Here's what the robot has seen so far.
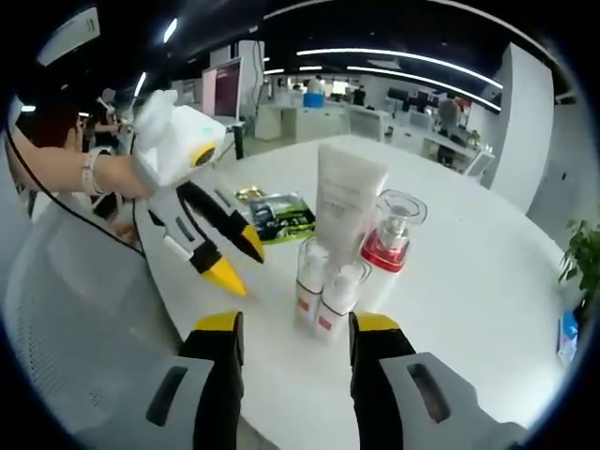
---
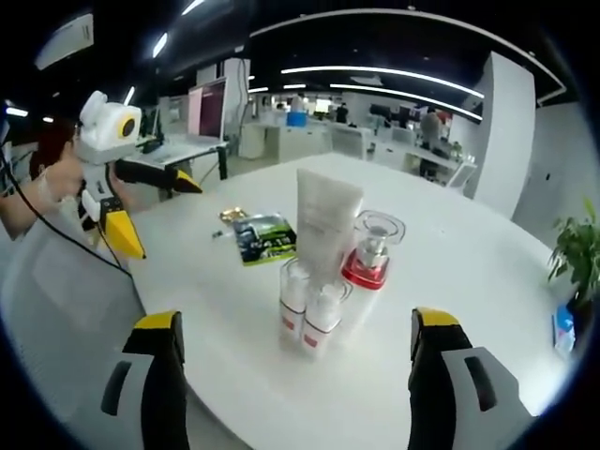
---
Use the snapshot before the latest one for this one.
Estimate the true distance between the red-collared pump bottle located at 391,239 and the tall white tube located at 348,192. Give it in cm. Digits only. 4.8
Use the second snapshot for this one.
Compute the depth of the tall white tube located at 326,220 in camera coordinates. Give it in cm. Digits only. 15.9
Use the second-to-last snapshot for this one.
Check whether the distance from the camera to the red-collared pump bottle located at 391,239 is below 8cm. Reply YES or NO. NO.
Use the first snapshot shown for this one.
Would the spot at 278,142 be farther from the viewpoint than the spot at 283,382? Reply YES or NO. YES.
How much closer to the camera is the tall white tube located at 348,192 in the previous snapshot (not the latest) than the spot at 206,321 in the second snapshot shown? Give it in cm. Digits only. 7.9
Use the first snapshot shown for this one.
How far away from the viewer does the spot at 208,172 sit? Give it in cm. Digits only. 20.9
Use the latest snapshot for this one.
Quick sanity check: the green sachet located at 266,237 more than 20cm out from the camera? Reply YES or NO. YES.
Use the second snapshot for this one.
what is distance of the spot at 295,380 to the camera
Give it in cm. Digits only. 17.2
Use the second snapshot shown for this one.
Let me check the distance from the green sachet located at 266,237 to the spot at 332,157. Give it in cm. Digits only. 83.4
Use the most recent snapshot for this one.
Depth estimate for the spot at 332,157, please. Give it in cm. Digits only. 107.2
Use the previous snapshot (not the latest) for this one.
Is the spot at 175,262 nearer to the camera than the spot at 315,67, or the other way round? spot at 175,262
